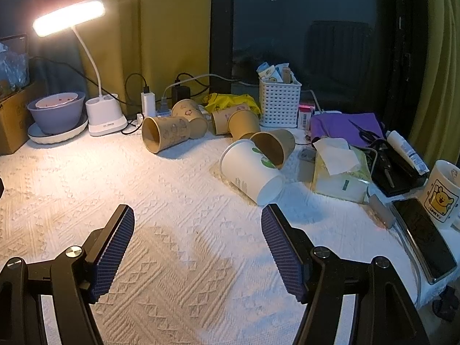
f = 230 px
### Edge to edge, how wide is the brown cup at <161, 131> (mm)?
Something like 63 millimetres.

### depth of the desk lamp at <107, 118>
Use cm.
The camera is 55.7 centimetres from the desk lamp at <107, 118>.

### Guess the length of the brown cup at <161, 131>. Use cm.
Roughly 10.3 centimetres at its longest.

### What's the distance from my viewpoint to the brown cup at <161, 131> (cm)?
I'd estimate 42.0 centimetres.

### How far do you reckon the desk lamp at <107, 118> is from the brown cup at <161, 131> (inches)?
Best guess: 8.8 inches.

